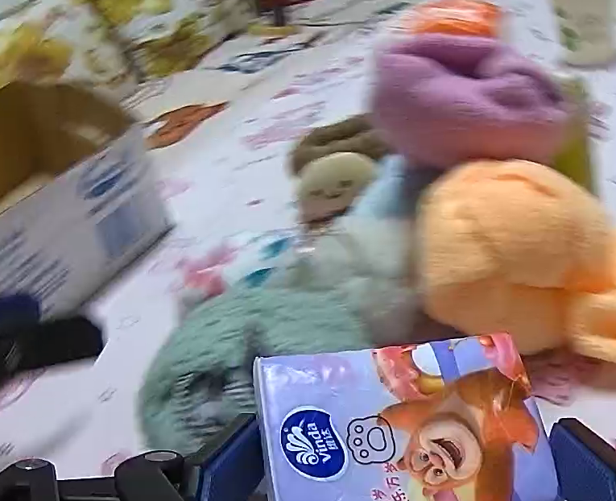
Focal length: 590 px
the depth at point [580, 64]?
Close to 46.9 centimeters.

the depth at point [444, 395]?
Close to 11.6 centimeters.

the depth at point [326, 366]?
Close to 11.9 centimeters.

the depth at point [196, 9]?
Close to 152.1 centimeters.

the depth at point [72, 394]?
Close to 32.4 centimeters.

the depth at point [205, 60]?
Close to 148.0 centimeters.

